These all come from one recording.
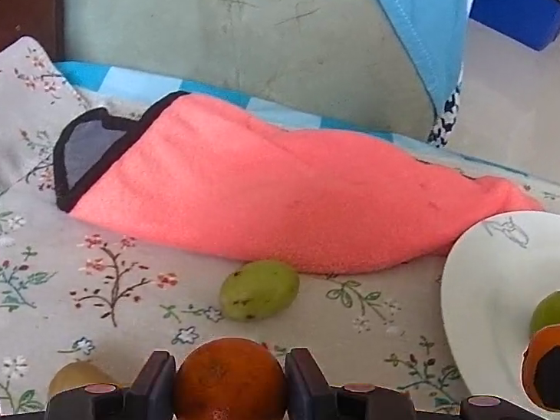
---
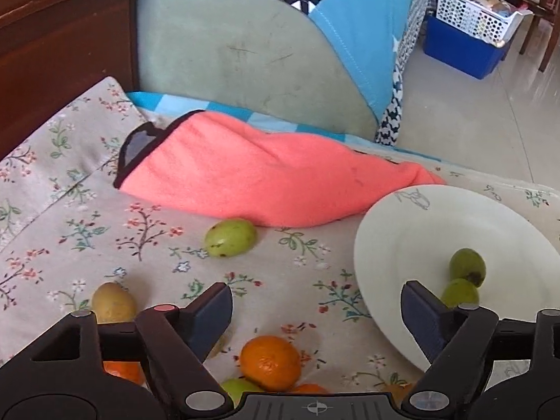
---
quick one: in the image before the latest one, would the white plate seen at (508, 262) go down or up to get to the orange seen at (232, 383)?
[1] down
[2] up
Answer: [1]
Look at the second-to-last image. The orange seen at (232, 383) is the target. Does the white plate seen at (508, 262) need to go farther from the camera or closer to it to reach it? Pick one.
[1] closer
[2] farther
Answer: [1]
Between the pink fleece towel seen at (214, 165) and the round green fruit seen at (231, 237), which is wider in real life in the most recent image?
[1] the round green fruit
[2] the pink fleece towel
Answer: [2]
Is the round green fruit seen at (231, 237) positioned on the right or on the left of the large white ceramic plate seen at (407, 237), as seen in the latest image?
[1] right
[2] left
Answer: [2]
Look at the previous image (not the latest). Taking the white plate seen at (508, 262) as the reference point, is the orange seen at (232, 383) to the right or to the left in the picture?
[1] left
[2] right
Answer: [1]
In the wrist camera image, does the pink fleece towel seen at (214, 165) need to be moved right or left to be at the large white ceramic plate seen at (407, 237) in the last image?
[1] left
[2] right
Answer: [2]
